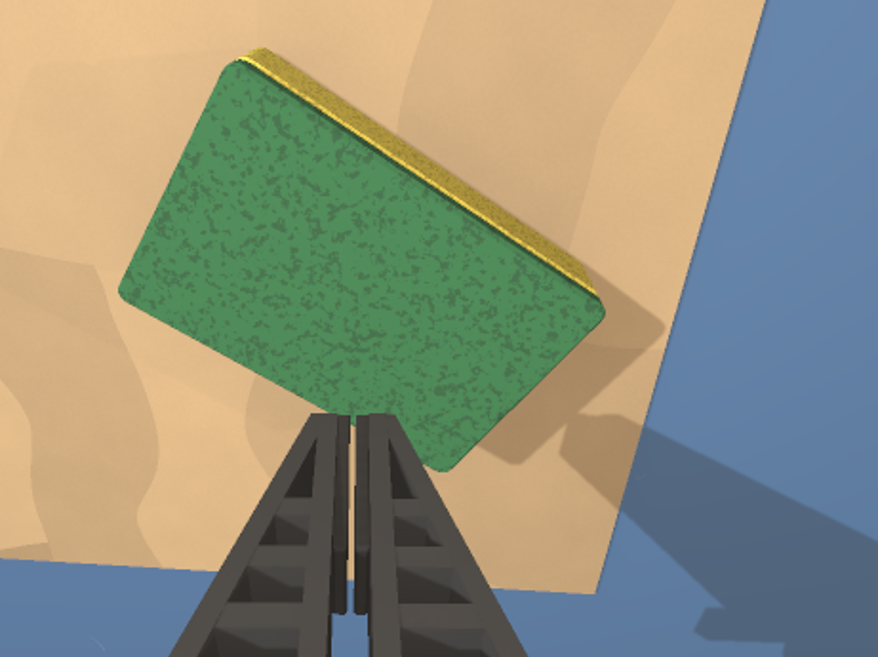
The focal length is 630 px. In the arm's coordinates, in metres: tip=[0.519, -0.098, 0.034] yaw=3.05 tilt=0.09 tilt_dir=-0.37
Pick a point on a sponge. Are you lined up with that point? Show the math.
Sponge: pixel (353, 265)
Going straight down, the gripper lands at: (367, 337)
Offset right in the image ≈ -0.004 m
Offset up in the image ≈ 0.019 m
Image right, in the arm's axes = (cos(yaw), sin(yaw)) = (cos(3.05), sin(3.05)) = (-0.996, 0.091)
Image up, in the arm's axes = (-sin(yaw), cos(yaw)) = (-0.091, -0.996)
Move = offset right · image right + offset up · image up = -0.004 · (-0.996, 0.091) + 0.019 · (-0.091, -0.996) = (0.002, -0.019) m
Target = tip + move = (0.519, -0.098) + (0.002, -0.019) = (0.521, -0.117) m
Distance to move = √(0.002² + (-0.019)²) = 0.019 m
Lined up (within 0.02 m)? 0.019 < 0.02, so yes
